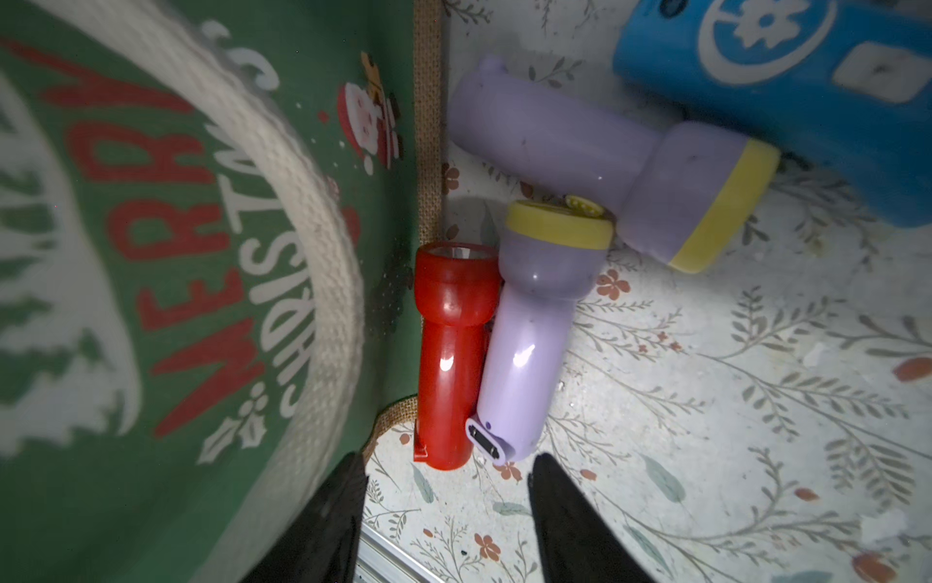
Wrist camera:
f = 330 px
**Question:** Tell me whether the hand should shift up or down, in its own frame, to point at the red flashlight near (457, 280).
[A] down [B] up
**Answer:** [B]

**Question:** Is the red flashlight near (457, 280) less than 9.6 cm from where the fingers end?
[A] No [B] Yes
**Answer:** [B]

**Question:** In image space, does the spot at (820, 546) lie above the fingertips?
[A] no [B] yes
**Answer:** [A]

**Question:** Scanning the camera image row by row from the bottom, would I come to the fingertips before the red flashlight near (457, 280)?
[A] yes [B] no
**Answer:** [A]

